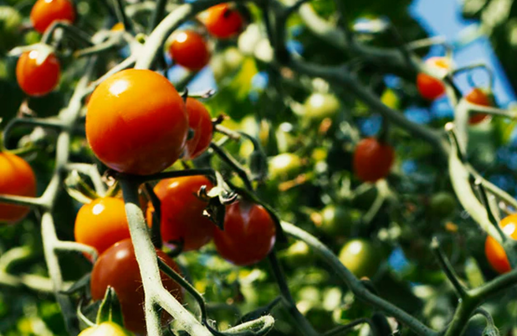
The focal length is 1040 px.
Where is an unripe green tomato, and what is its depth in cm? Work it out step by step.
Location: (360, 257)
Edge pixels: (343, 245), (377, 269)
Size in pixels = sqrt((377 - 343)^2 + (269 - 245)^2) = 42 px
True size ≈ 2.4 cm
Distance = focal length * true size / size in pixels = 1040 * 2.4 / 42 = 59.4 cm
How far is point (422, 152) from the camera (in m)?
0.815
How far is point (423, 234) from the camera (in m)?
0.672
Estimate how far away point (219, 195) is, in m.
0.391
